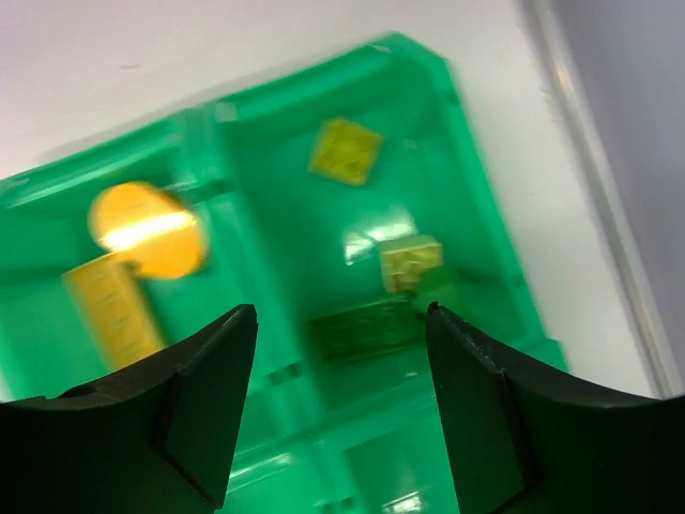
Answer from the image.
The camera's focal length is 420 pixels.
Ranking the point at (146, 95) and the point at (23, 442) by depth, the farther comes out as the point at (146, 95).
The point at (25, 306) and the point at (146, 95) are 5.5 inches apart.
Comparing how far the point at (25, 306) and the point at (584, 47) are from the camera, the farther is the point at (584, 47).
The distance from the camera to the point at (510, 92) is 10.5 inches.
In camera coordinates, the point at (572, 58) has a depth of 10.9 inches.
